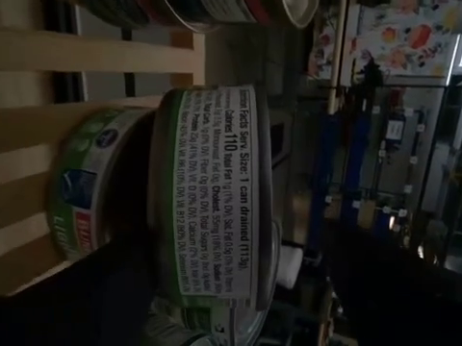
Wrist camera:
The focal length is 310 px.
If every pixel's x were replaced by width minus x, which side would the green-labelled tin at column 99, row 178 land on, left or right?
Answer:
right
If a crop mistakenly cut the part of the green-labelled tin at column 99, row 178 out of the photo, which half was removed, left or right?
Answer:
left
